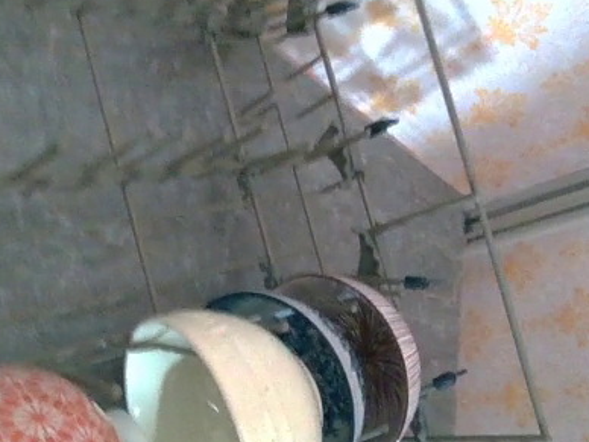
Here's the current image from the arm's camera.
The actual distance between the point at (201, 426) and the cream bowl located at (248, 416) is close to 75 millimeters.
Checking the cream bowl located at (248, 416) against the point at (536, 281), the farther from the camera turns out to be the point at (536, 281).
Seen from the camera, of the point at (308, 210) and the dark-banded bowl located at (331, 365) the further one is the point at (308, 210).
The depth of the pink striped bowl located at (395, 350) is 295 millimeters.
Comparing the point at (187, 117) with the point at (201, 426), the object at greater depth is the point at (187, 117).
The depth at the point at (211, 351) is 235 millimeters.
The point at (538, 190) and the point at (321, 257) differ in depth, and the closer of them is the point at (321, 257).
Straight-line distance, the pink striped bowl located at (395, 350) to the dark-banded bowl located at (331, 365): 37 millimeters.
